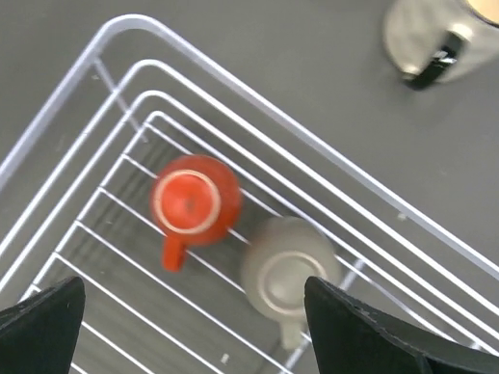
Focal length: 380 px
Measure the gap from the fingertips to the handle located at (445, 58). I'd put it at 22.5 centimeters.
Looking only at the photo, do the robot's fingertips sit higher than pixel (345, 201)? No.
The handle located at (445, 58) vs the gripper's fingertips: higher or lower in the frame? The handle located at (445, 58) is higher in the frame.
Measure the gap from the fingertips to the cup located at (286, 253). I'd put it at 9.1 centimeters.
